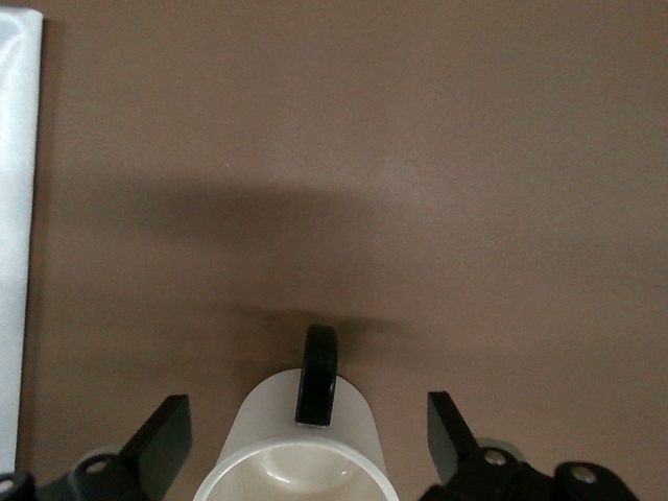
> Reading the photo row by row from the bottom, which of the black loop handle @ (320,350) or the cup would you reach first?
the cup
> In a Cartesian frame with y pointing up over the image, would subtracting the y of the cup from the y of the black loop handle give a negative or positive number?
positive
